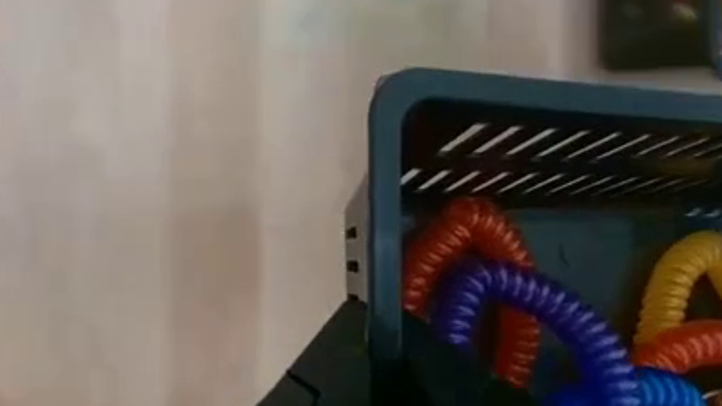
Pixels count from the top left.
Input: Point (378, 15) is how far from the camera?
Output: Approx. 13.3 in.
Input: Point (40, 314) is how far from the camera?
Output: Approx. 10.4 in.
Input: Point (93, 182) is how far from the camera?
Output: Approx. 10.8 in.
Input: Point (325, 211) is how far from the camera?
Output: Approx. 12.9 in.
